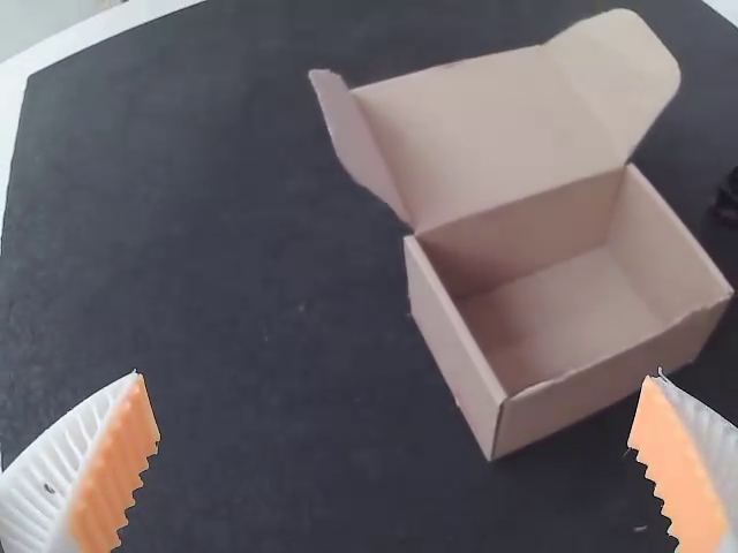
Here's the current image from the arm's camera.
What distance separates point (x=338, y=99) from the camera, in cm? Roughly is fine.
Approx. 37 cm.
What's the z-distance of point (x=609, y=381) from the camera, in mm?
Approx. 365 mm.
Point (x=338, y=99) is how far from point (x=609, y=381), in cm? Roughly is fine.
Approx. 24 cm.
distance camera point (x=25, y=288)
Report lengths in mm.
Approx. 501 mm.
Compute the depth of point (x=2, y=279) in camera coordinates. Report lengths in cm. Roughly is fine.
Approx. 51 cm.
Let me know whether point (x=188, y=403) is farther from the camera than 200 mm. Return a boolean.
True
